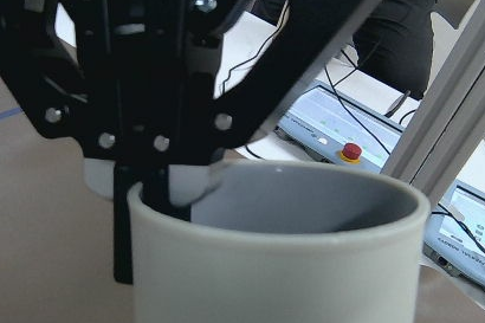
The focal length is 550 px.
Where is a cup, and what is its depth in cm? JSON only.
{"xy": [275, 298], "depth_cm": 12.7}
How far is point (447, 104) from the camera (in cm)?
48.3
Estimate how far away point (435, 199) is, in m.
0.528
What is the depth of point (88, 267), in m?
0.476
